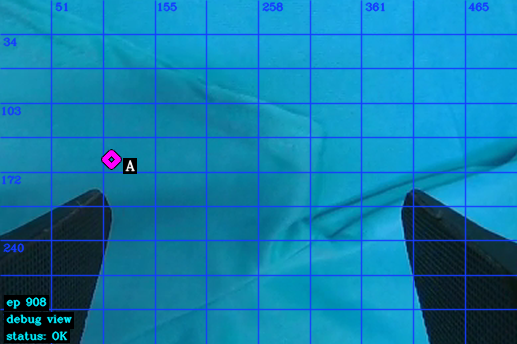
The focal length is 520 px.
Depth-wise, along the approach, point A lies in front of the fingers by 36 millimetres.
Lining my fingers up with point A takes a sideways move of 54 millimetres to the left.
